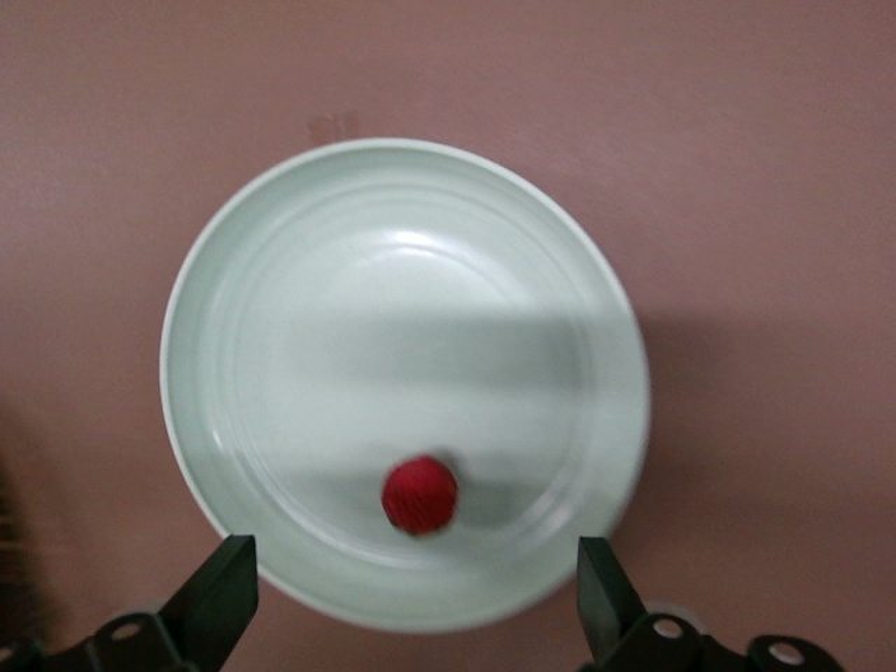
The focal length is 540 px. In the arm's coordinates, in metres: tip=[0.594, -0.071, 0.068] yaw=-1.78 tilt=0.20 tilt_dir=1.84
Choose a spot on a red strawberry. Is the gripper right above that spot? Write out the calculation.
Red strawberry: pixel (422, 486)
Where the gripper would land: (457, 459)
Offset right in the image: about -0.012 m
Offset up in the image: about -0.007 m
Image right, in the arm's axes = (cos(yaw), sin(yaw)) = (cos(-1.78), sin(-1.78)) = (-0.208, -0.978)
Image up, in the arm's axes = (-sin(yaw), cos(yaw)) = (0.978, -0.208)
Move = offset right * image right + offset up * image up = -0.012 * (-0.208, -0.978) + (-0.007) * (0.978, -0.208) = (-0.004, 0.013) m
New position = tip + move = (0.594, -0.071) + (-0.004, 0.013) = (0.590, -0.058) m
Length of the move = sqrt((-0.004)^2 + 0.013^2) = 0.014 m
Lined up (within 0.02 m)? 0.014 < 0.02, so yes
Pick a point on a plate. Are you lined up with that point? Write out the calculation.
Plate: pixel (389, 301)
Where the gripper would land: (457, 459)
Offset right in the image: about -0.028 m
Offset up in the image: about 0.068 m
Image right, in the arm's axes = (cos(yaw), sin(yaw)) = (cos(-1.78), sin(-1.78)) = (-0.208, -0.978)
Image up, in the arm's axes = (-sin(yaw), cos(yaw)) = (0.978, -0.208)
Move = offset right * image right + offset up * image up = -0.028 * (-0.208, -0.978) + 0.068 * (0.978, -0.208) = (0.072, 0.013) m
New position = tip + move = (0.594, -0.071) + (0.072, 0.013) = (0.666, -0.058) m
Length of the move = sqrt(0.072^2 + 0.013^2) = 0.073 m
Lined up (within 0.02 m)? 0.073 >= 0.02, so no
